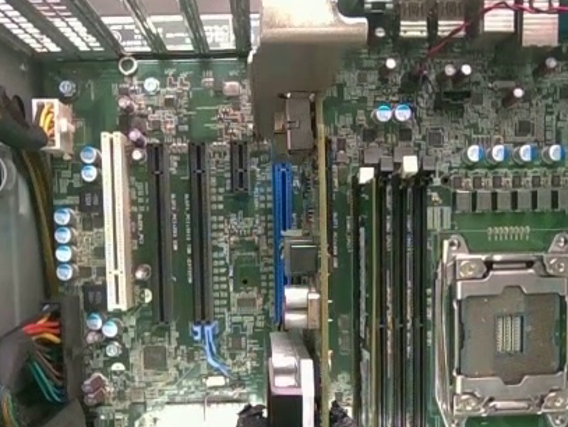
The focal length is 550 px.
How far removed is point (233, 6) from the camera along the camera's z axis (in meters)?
0.22

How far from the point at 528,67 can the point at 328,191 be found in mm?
119

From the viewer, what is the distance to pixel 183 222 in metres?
0.28

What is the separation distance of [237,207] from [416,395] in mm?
133

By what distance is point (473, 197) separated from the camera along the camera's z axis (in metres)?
0.28

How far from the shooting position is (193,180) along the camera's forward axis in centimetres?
27.6

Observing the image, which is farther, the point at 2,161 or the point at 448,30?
the point at 448,30

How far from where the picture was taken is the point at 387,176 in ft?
0.88

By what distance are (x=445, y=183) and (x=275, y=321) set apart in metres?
0.11

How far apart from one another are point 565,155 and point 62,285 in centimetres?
26.3

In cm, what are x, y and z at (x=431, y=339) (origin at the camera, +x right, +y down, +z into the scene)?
(7.6, 6.5, 27.9)

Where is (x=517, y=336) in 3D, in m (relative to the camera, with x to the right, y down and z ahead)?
(0.120, 0.064, 0.281)

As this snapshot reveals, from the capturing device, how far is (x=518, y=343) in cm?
28.1

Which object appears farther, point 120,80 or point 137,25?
point 120,80

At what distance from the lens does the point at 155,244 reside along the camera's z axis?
0.28 metres

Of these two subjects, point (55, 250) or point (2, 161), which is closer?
point (2, 161)

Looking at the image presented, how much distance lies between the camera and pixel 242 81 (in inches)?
11.04
